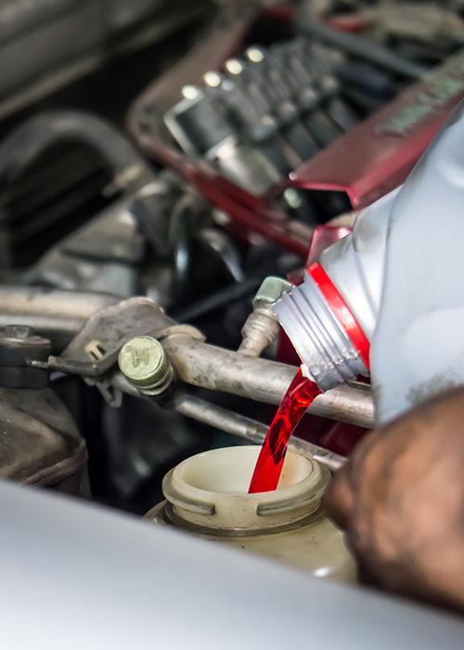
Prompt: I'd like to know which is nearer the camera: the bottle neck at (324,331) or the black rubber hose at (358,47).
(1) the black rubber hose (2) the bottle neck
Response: (2)

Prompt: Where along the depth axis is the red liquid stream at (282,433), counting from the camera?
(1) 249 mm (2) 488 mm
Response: (2)

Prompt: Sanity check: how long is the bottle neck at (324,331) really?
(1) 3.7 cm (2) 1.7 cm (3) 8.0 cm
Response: (1)

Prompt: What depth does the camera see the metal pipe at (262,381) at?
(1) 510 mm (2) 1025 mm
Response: (1)

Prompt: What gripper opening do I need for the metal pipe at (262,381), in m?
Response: 0.016 m.

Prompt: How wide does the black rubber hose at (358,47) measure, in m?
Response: 0.014 m.

